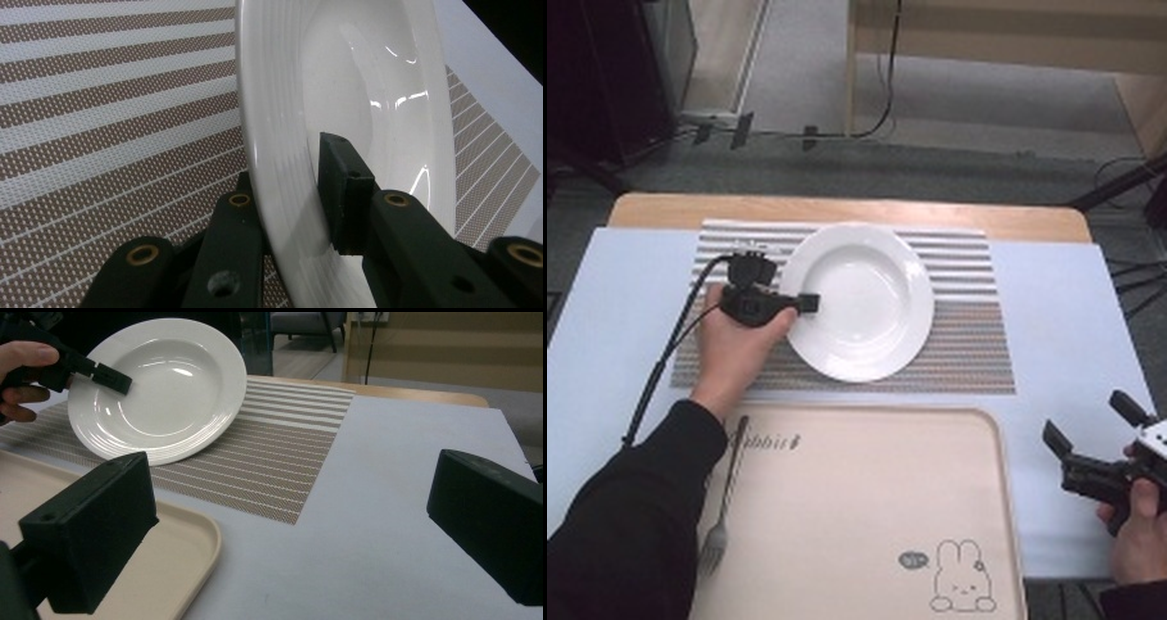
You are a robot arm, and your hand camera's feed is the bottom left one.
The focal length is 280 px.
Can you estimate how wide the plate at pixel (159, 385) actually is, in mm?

210 mm.

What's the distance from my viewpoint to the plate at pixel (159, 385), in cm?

35.6 cm.

